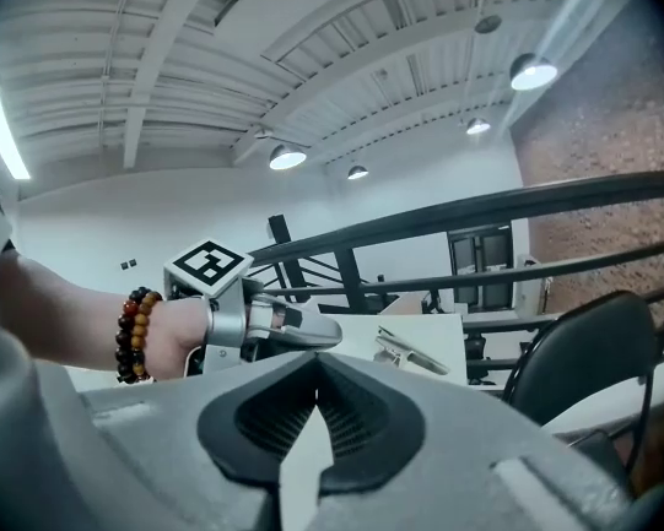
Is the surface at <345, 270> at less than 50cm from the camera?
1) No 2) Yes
1
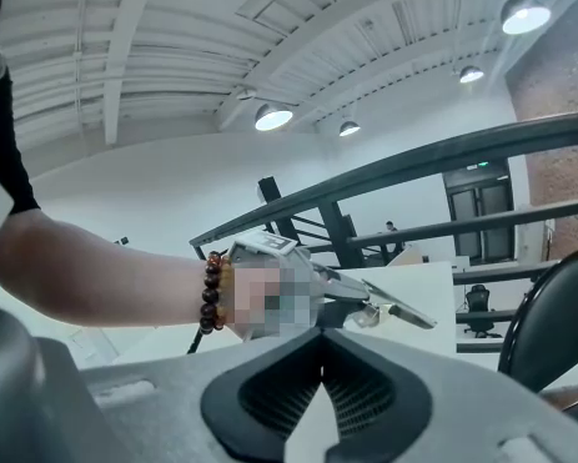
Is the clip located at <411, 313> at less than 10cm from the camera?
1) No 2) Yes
1
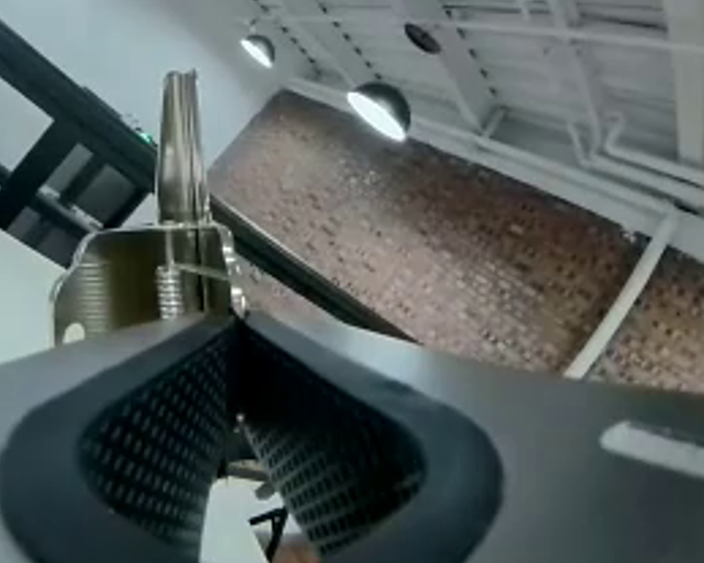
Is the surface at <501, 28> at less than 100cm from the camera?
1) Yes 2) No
2
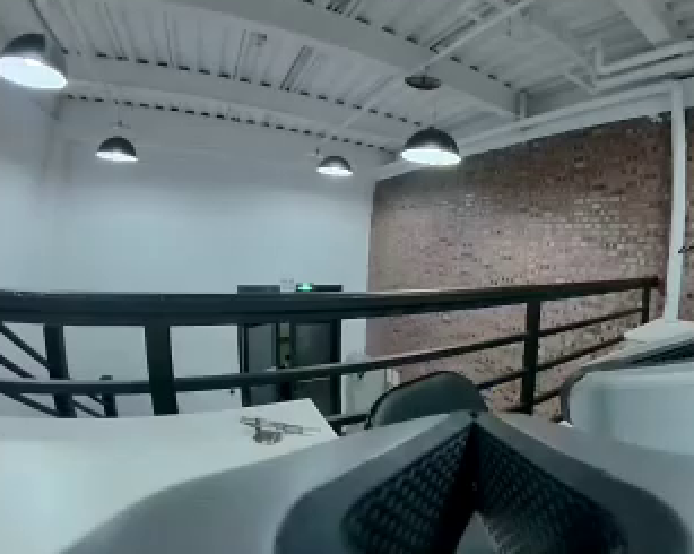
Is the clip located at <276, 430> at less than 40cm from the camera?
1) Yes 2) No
2
